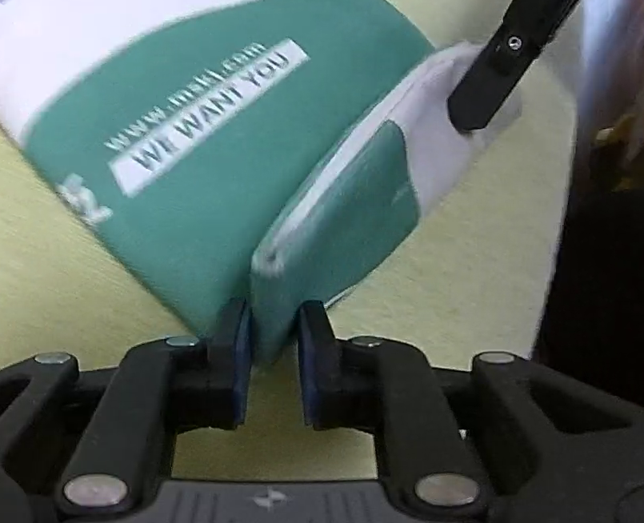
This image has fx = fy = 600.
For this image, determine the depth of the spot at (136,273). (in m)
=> 0.204
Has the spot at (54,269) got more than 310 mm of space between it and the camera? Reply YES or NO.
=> NO
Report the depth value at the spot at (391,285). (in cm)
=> 22.5
